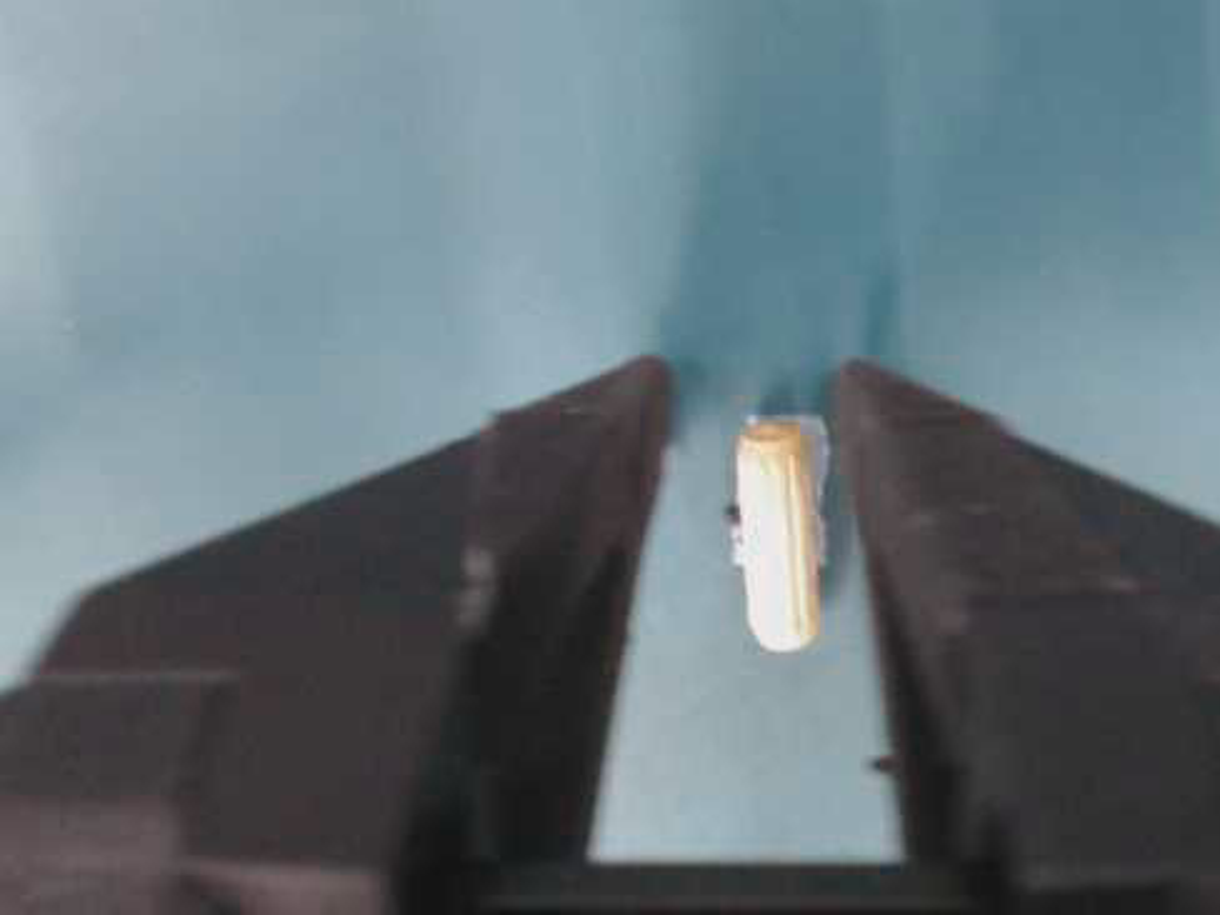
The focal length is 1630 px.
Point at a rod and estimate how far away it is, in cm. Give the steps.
Pixel: (778, 531)
Edge pixels: (775, 651), (781, 416)
Span in the image = √((781 - 775)² + (651 - 416)²) = 235 px
True span ≈ 2.2 cm
Depth = focal length × true span / span in the image = 1630 × 2.2 / 235 = 15.3 cm
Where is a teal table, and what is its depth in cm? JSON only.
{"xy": [1201, 93], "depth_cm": 14.2}
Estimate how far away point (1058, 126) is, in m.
0.14
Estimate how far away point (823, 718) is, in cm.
16.0
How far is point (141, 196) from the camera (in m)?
0.14
